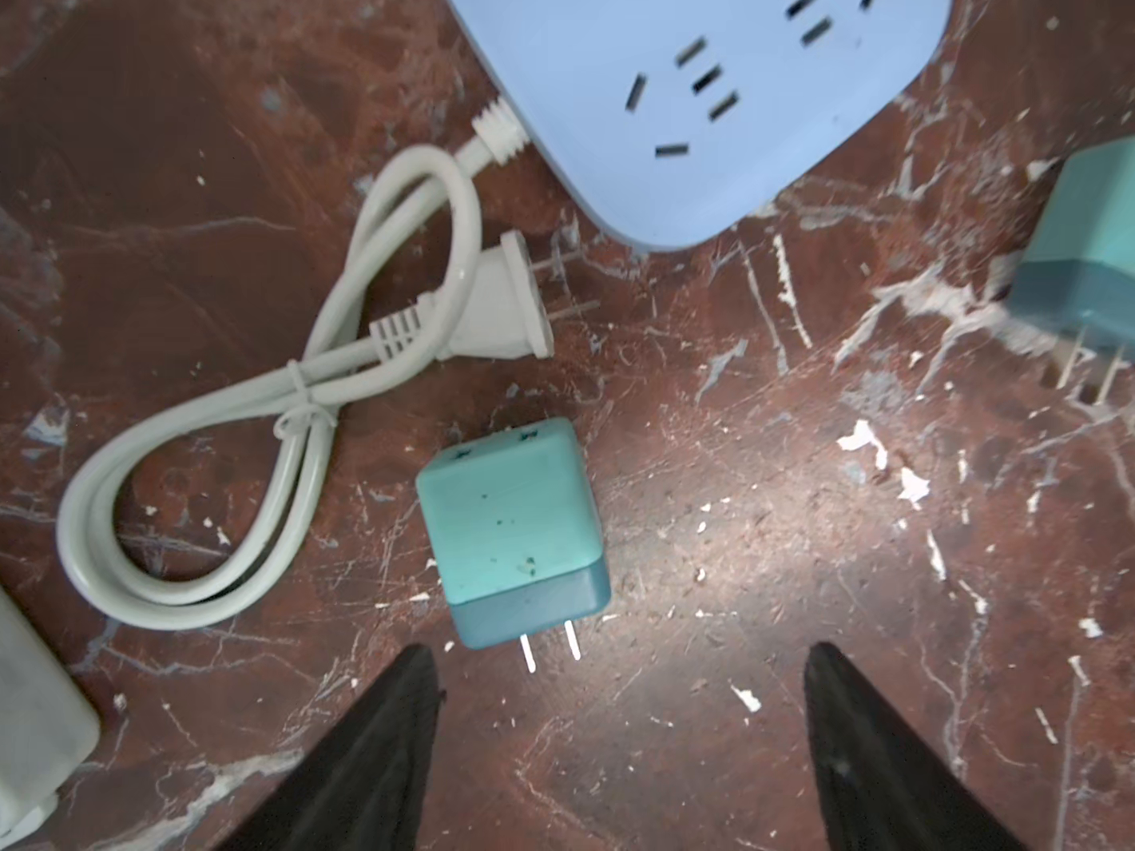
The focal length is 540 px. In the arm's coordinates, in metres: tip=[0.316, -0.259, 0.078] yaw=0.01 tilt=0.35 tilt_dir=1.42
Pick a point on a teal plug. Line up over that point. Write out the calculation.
Teal plug: pixel (513, 532)
Where the gripper would land: (607, 557)
Gap right in the image ≈ -0.023 m
Gap up in the image ≈ 0.008 m
Image right, in the arm's axes = (cos(yaw), sin(yaw)) = (cos(0.01), sin(0.01)) = (1.000, 0.010)
Image up, in the arm's axes = (-sin(yaw), cos(yaw)) = (-0.010, 1.000)
Move = gap right × image right + gap up × image up = -0.023 × (1.000, 0.010) + 0.008 × (-0.010, 1.000) = (-0.023, 0.008) m
New position = tip + move = (0.316, -0.259) + (-0.023, 0.008) = (0.293, -0.251) m
Distance to move = √((-0.023)² + 0.008²) = 0.024 m
Lined up already (within 0.02 m)? 0.024 ≥ 0.02, so no
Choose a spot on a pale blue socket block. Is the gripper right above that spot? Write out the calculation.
Pale blue socket block: pixel (687, 42)
Where the gripper would land: (607, 557)
Gap right in the image ≈ 0.018 m
Gap up in the image ≈ 0.114 m
Image right, in the arm's axes = (cos(yaw), sin(yaw)) = (cos(0.01), sin(0.01)) = (1.000, 0.010)
Image up, in the arm's axes = (-sin(yaw), cos(yaw)) = (-0.010, 1.000)
Move = gap right × image right + gap up × image up = 0.018 × (1.000, 0.010) + 0.114 × (-0.010, 1.000) = (0.017, 0.114) m
New position = tip + move = (0.316, -0.259) + (0.017, 0.114) = (0.333, -0.145) m
Distance to move = √(0.017² + 0.114²) = 0.115 m
Lined up (within 0.02 m)? 0.115 ≥ 0.02, so no
